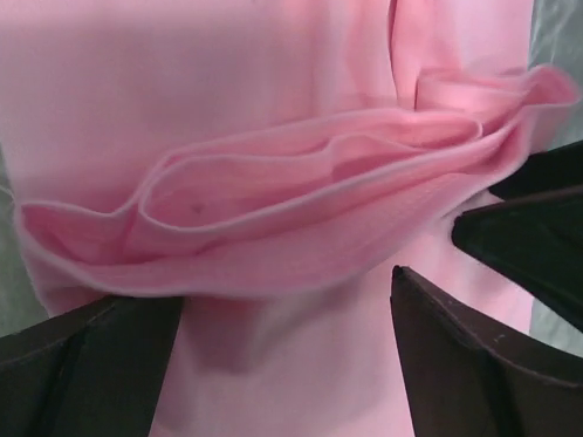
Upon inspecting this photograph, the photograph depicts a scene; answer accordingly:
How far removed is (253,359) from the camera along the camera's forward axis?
16.1 cm

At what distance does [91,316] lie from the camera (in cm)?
9.7

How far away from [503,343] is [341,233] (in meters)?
0.075

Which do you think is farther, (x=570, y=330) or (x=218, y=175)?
(x=570, y=330)

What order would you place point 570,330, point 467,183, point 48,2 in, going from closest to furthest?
point 48,2 → point 467,183 → point 570,330

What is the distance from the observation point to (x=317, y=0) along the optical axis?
0.504 ft

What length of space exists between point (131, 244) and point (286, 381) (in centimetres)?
8.0

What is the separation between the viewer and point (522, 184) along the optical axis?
196mm

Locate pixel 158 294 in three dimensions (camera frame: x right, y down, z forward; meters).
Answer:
(-0.037, 0.021, 0.127)

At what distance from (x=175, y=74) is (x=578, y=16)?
0.231 m

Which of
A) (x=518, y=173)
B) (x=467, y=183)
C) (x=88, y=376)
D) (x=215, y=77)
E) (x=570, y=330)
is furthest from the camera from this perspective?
(x=570, y=330)

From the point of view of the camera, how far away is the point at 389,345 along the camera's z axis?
0.627 feet

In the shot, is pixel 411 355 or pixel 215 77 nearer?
pixel 411 355

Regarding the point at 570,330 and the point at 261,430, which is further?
the point at 570,330

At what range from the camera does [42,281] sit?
124 millimetres

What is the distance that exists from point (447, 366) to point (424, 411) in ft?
0.078

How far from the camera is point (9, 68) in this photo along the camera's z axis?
11.8 centimetres

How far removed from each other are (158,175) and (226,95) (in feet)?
0.111

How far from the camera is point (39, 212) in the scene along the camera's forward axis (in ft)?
0.397

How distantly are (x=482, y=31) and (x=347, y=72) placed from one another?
74mm

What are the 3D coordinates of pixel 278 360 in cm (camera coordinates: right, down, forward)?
(-0.5, 5.1, 16.6)

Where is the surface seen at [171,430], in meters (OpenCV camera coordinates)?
(-0.040, 0.070, 0.151)

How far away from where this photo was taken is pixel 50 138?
0.406 ft
